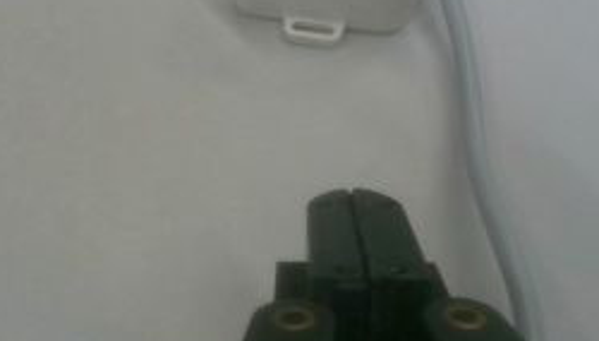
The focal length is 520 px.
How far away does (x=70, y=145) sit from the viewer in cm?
18.3

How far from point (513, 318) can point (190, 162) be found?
11.6 centimetres

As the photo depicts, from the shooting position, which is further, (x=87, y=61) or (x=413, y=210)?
(x=87, y=61)

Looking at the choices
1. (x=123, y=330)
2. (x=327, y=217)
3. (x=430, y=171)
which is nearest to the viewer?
(x=327, y=217)

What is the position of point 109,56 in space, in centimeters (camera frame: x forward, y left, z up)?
(19.8, 7.2, 4.3)

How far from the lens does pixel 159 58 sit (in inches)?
7.78

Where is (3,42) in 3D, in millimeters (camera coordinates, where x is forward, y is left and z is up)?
(202, 114, 49)

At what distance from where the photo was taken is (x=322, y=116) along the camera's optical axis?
186 mm

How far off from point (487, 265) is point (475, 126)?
48 millimetres

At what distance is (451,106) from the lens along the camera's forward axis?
0.19 metres

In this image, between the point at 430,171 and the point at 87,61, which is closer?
the point at 430,171

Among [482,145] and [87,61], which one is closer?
[482,145]

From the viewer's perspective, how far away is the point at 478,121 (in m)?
0.18

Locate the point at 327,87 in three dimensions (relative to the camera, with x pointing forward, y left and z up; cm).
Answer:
(19.1, -1.0, 3.0)

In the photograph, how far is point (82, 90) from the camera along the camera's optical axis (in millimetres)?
192

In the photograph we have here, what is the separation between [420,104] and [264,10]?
0.07m

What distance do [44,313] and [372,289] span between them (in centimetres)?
12.2

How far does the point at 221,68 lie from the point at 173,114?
25mm

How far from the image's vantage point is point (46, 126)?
7.33 inches

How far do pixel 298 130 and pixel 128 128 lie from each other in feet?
0.20

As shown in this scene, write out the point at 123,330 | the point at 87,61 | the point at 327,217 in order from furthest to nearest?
the point at 87,61
the point at 123,330
the point at 327,217

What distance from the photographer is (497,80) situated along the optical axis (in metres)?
0.19

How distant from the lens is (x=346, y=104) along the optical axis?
0.19 meters
